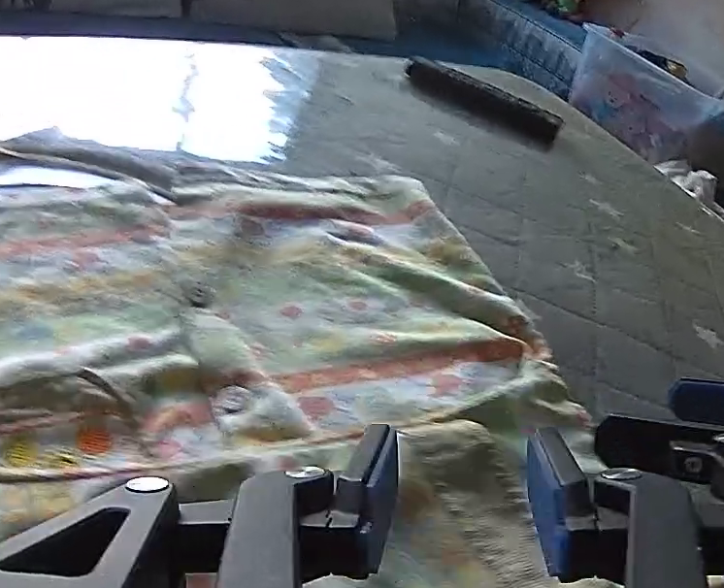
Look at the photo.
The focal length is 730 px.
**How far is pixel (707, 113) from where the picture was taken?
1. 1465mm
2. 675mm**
1. 1465mm

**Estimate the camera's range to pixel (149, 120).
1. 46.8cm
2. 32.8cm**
1. 46.8cm

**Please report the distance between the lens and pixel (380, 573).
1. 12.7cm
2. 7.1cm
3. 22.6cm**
3. 22.6cm

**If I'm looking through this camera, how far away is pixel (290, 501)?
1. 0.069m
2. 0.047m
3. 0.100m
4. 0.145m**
3. 0.100m

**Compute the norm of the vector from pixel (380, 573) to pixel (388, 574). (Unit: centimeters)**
0.3cm

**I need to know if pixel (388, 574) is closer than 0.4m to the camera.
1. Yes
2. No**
1. Yes

